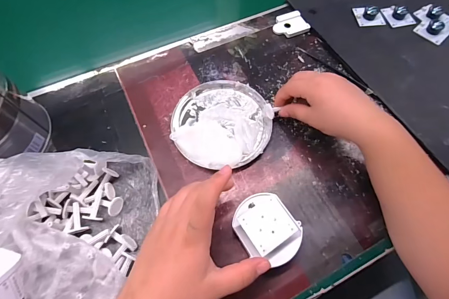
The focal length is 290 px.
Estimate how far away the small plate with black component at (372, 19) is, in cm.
47.3
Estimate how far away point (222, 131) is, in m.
0.370
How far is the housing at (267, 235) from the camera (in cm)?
28.8
